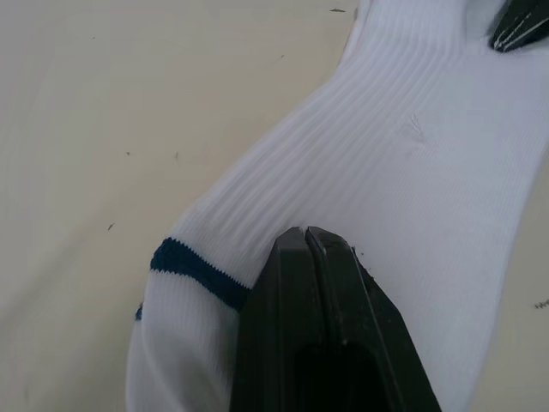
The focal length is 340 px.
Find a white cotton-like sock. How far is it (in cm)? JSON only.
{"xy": [410, 158], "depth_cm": 11.1}
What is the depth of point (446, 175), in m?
0.109
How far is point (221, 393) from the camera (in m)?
0.067
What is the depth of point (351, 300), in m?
0.062
